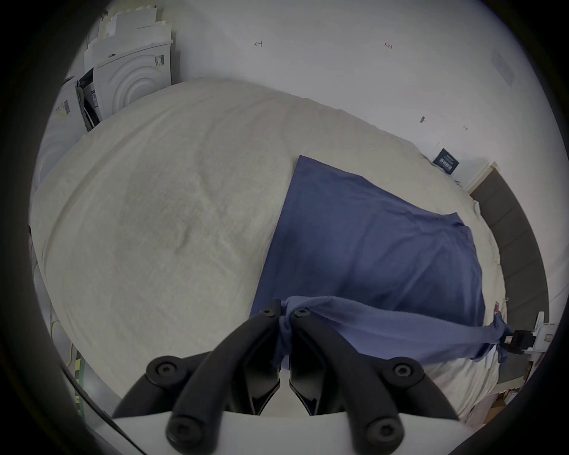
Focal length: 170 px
For the spot at pixel column 269, row 284 versus the spot at pixel column 241, row 187, the deeper object is the spot at pixel column 241, row 187.
Between the spot at pixel column 285, row 344 and the spot at pixel column 158, row 170, the one closer to the camera is the spot at pixel column 285, row 344.
The camera sees the spot at pixel column 399, row 152 at a depth of 0.538m.
